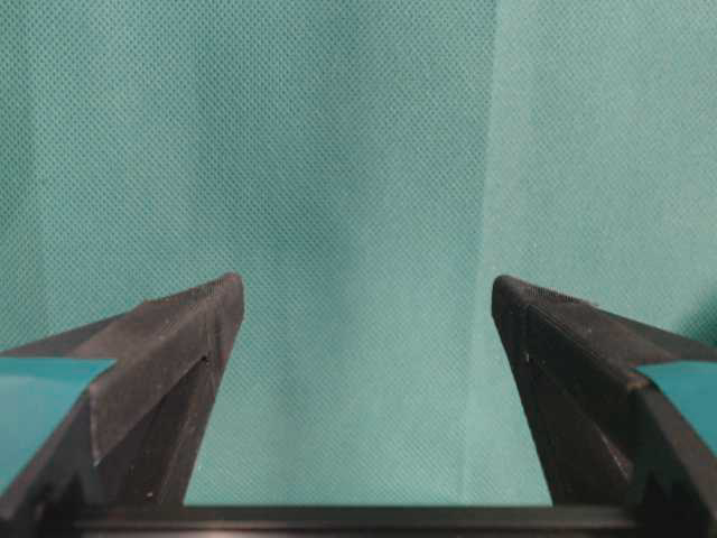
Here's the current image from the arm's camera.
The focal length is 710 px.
### What's the depth of point (173, 287) in this frame in millimetres? Answer in a sentence.
The camera is 203 mm from point (173, 287).

### Point (436, 229) closer than 100 mm to the lens? (Y/N)
N

### please estimate depth for point (558, 25)
Give it in millimetres. Answer in a sentence.
It's 198 mm away.

### Along the viewing direction, how far away is point (404, 179) in millimetres? Tell me briefly.
203 mm or so.

### Please tell me the depth of point (533, 85) as seen from the camera. Give it in millimetres. Tell me briefly.
Looks like 201 mm.

### Tell me the distance from the camera to point (263, 86). Give it in millimetres. Answer in a sentence.
It's roughly 195 mm from the lens.

